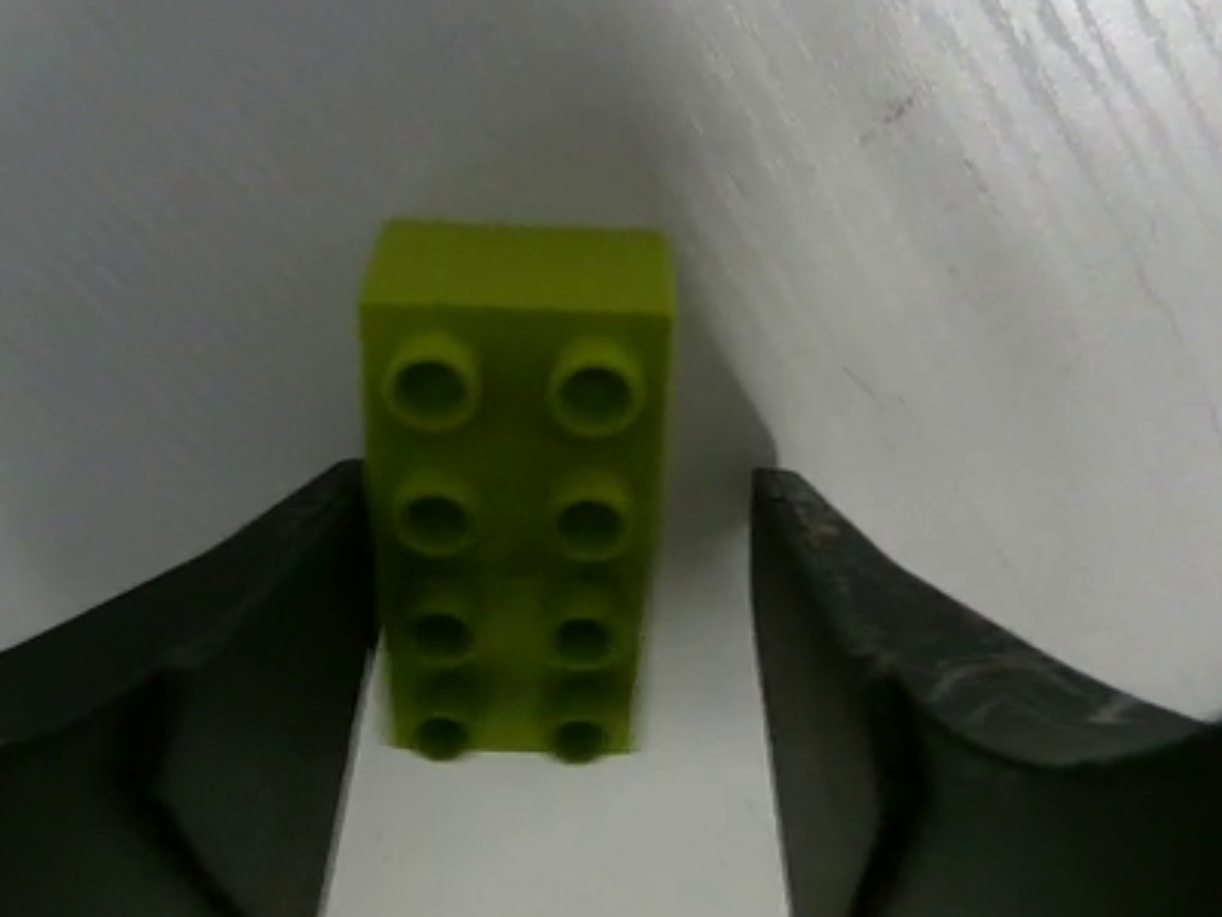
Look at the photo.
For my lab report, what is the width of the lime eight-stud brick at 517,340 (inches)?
The breadth of the lime eight-stud brick at 517,340 is about 1.2 in.

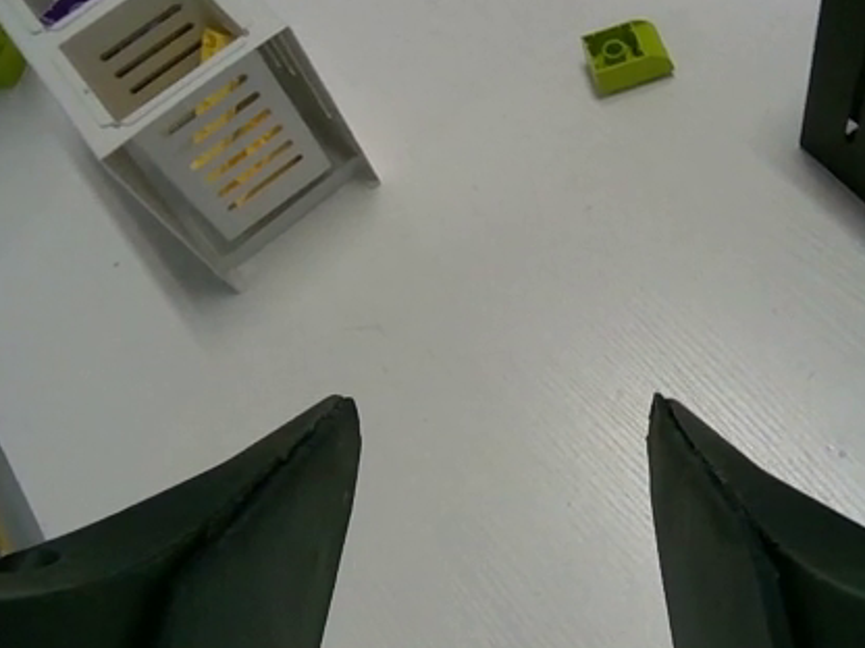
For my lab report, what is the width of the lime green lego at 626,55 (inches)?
The breadth of the lime green lego at 626,55 is about 1.8 in.

